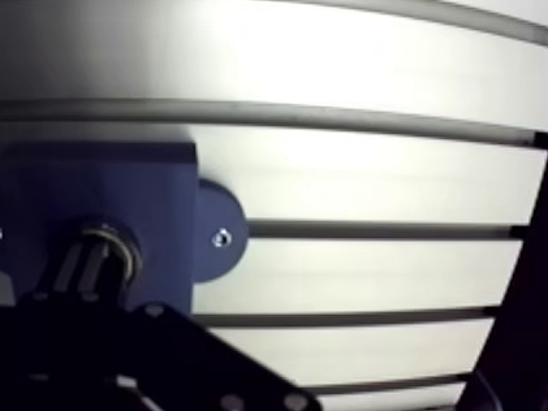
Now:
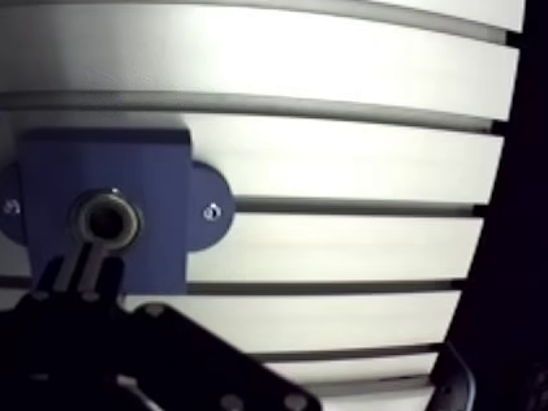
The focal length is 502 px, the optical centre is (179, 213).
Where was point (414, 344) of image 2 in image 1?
[441, 374]
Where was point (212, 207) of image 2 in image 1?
[222, 233]
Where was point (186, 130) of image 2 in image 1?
[192, 144]
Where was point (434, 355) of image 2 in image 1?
[461, 385]
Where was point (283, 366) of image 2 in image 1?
hidden
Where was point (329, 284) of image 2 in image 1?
[352, 313]
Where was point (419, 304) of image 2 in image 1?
[448, 334]
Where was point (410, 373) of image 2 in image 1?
[435, 405]
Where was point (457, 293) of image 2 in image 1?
[490, 320]
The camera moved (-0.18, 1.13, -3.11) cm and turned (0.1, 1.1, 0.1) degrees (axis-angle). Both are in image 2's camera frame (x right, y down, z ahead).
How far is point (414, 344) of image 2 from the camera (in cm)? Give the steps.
Match in image 1: (441, 374)
Lens distortion: too large to triangulate
Depth ≈ 29.0 cm
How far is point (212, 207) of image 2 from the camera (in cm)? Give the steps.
Match in image 1: (222, 233)
Lens distortion: small
With the camera's turn undone = (222, 233) rotated by (-0.1, -1.1, -0.1) degrees = (212, 234)
Disparity in y = 234 - 207 = 27 px
Pixels from centre = 234 - 213 = 21 px
Depth = (focal length · move down - pixels from centre · move ahead) / disparity = (502 · 1.13 - 21 · (-3.11)) / 27 = (567.26 - (-65.31)) / 27 = 632.57 / 27 = 23.4 cm
